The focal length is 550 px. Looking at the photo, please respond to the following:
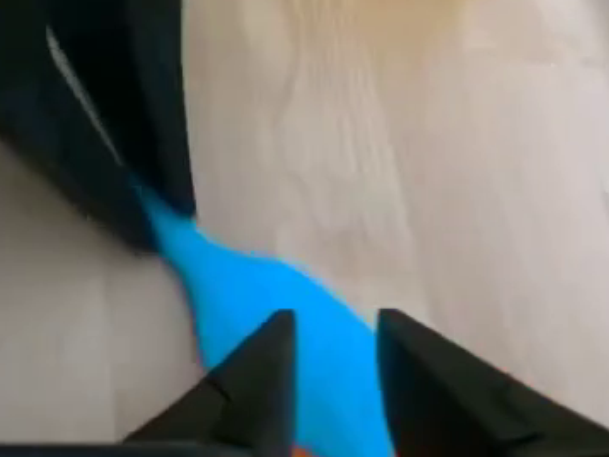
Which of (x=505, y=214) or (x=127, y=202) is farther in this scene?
(x=505, y=214)

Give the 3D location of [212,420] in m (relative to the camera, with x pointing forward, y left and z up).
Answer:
(0.062, 0.011, -0.022)

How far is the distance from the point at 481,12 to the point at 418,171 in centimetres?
8.8

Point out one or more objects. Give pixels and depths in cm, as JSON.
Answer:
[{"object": "blue blade", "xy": [282, 283], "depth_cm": 15.1}]

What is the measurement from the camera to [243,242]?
152mm

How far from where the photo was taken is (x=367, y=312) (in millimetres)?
160

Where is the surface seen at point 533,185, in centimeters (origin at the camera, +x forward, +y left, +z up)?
(20.5, -8.4, 1.6)

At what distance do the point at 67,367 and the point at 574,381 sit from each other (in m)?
0.155

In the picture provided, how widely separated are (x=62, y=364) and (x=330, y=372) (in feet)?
0.219

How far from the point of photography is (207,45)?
168 mm

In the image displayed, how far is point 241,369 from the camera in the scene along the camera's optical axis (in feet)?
0.249

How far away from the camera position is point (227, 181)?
156 millimetres

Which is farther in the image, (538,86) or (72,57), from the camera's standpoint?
(538,86)

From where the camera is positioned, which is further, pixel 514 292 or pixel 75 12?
pixel 514 292

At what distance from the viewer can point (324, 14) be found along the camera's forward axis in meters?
0.193

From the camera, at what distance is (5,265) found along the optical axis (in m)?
0.125

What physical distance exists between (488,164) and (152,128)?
121 mm

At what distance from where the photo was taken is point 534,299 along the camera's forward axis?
0.614ft
